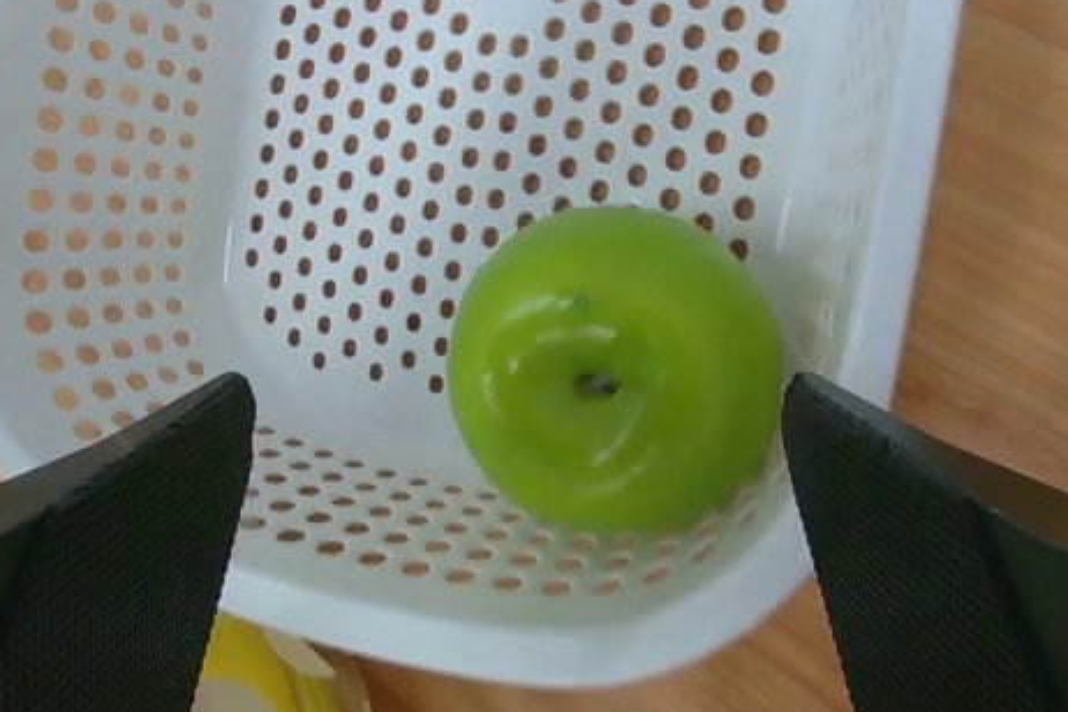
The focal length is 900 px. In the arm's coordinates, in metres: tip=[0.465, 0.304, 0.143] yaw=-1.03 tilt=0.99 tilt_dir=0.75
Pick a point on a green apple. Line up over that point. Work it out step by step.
Green apple: pixel (616, 345)
Spot straight below the gripper: (591, 391)
Error right in the picture: about 0.006 m
Error up in the picture: about 0.010 m
Picture right, in the arm's axes = (cos(yaw), sin(yaw)) = (cos(-1.03), sin(-1.03)) = (0.515, -0.857)
Picture up, in the arm's axes = (-sin(yaw), cos(yaw)) = (0.857, 0.515)
Move = error right * picture right + error up * picture up = 0.006 * (0.515, -0.857) + 0.010 * (0.857, 0.515) = (0.012, 0.000) m
New position = tip + move = (0.465, 0.304) + (0.012, 0.000) = (0.477, 0.304) m
Length of the move = sqrt(0.012^2 + 0.000^2) = 0.012 m
Already lined up (within 0.02 m)? 0.012 < 0.02, so yes
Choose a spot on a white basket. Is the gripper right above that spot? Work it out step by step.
White basket: pixel (343, 3)
Spot straight below the gripper: (591, 391)
Error right in the picture: about -0.100 m
Error up in the picture: about 0.125 m
Picture right, in the arm's axes = (cos(yaw), sin(yaw)) = (cos(-1.03), sin(-1.03)) = (0.515, -0.857)
Picture up, in the arm's axes = (-sin(yaw), cos(yaw)) = (0.857, 0.515)
Move = error right * picture right + error up * picture up = -0.100 * (0.515, -0.857) + 0.125 * (0.857, 0.515) = (0.056, 0.150) m
New position = tip + move = (0.465, 0.304) + (0.056, 0.150) = (0.521, 0.454) m
Length of the move = sqrt(0.056^2 + 0.150^2) = 0.160 m
Lined up (within 0.02 m)? 0.160 >= 0.02, so no
